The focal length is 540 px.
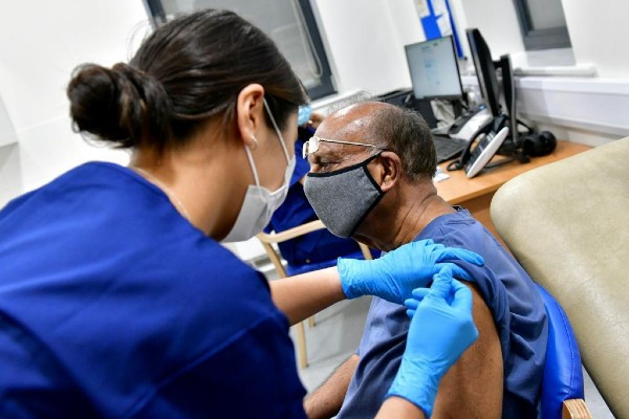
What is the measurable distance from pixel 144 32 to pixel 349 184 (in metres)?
0.61

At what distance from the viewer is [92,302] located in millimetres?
615

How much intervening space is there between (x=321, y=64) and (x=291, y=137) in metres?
3.14

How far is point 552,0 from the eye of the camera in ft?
8.59

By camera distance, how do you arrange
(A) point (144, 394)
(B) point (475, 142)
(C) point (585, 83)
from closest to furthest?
(A) point (144, 394), (C) point (585, 83), (B) point (475, 142)

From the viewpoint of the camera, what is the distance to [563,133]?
2.37 meters

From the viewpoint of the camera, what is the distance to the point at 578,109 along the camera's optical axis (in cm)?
208

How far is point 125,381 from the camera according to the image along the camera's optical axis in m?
0.60

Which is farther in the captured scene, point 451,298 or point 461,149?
point 461,149

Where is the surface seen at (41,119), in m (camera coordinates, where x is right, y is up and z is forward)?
(-1.75, 0.58, 3.46)

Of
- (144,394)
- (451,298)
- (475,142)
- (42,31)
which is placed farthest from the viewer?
(42,31)

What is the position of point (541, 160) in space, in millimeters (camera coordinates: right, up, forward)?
(932, 200, 2211)

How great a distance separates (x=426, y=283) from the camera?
1.09 meters

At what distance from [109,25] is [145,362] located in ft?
10.9

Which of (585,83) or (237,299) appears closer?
(237,299)

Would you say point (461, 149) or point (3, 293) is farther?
point (461, 149)

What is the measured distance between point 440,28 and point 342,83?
819mm

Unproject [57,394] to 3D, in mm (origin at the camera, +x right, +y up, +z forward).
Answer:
(-282, -203, 590)

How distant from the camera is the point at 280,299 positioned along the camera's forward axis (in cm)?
127

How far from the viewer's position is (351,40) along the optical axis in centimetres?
373

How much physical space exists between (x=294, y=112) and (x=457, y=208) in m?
0.59

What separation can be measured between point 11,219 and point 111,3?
3.13 metres

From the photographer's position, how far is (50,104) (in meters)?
3.45
